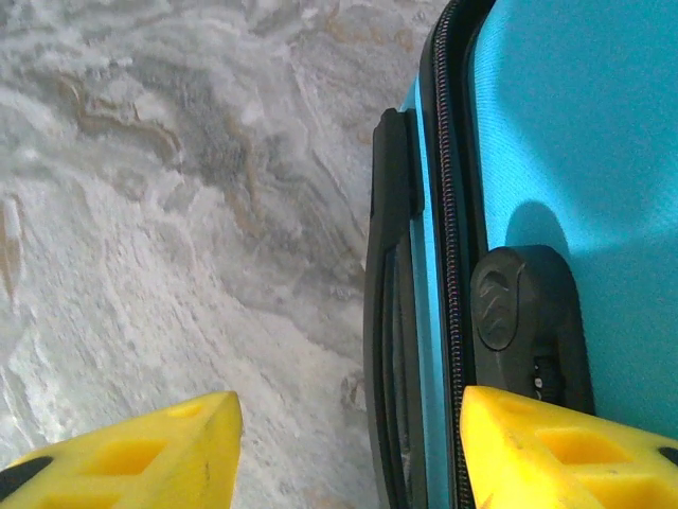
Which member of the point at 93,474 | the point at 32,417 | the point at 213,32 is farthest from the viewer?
the point at 213,32

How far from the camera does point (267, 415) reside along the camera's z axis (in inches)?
8.41

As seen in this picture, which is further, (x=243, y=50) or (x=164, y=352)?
(x=243, y=50)

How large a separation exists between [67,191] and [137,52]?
86 mm

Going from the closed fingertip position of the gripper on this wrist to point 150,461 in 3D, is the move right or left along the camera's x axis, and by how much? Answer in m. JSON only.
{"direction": "left", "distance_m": 0.034}

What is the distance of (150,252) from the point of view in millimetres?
214

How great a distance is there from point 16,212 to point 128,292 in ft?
0.22

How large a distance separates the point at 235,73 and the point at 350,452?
0.718 feet

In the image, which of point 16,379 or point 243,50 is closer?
point 16,379

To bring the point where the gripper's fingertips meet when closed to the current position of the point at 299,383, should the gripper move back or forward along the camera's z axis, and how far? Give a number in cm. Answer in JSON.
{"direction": "forward", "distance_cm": 12.6}

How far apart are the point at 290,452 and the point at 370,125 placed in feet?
0.61

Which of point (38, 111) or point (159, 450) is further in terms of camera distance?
point (38, 111)

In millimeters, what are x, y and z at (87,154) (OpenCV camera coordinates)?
(-134, -53, 215)

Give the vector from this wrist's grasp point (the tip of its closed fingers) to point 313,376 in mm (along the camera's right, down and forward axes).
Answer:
(-18, 30, 128)

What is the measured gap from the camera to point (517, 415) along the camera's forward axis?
0.07m

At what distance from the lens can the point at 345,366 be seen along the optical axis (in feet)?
0.74

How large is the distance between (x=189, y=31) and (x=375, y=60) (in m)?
0.11

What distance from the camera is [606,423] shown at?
0.228 ft

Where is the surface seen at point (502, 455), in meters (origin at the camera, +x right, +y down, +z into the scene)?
(0.027, 0.034, 0.071)

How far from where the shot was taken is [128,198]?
0.22 m

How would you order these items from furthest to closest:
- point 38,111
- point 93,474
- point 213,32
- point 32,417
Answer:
point 213,32
point 38,111
point 32,417
point 93,474

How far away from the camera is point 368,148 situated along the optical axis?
24.6 cm

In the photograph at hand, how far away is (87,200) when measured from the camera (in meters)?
0.21

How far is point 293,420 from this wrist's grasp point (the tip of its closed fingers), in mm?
136

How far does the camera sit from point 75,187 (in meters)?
0.21

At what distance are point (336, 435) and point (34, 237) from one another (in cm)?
18.3

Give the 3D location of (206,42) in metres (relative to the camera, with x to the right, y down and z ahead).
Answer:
(-0.079, -0.121, 0.236)
